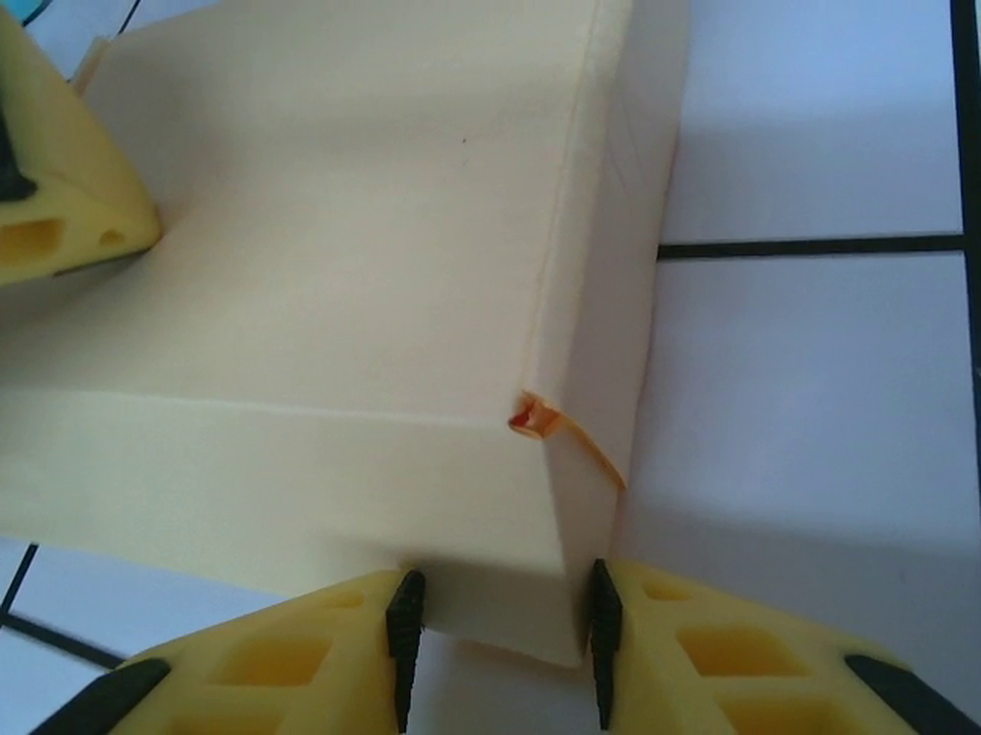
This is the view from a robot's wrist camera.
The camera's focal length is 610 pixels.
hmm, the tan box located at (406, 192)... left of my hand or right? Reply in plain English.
To center on the tan box located at (406, 192), the arm must translate left.

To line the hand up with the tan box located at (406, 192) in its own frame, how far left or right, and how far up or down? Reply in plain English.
In the end effector's frame, pointing the fingers straight at the tan box located at (406, 192) calls for a shift of 0.6 in left and 2.2 in up.

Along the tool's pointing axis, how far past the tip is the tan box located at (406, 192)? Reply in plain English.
The approach-axis offset between the TCP and the tan box located at (406, 192) is 1.1 in.

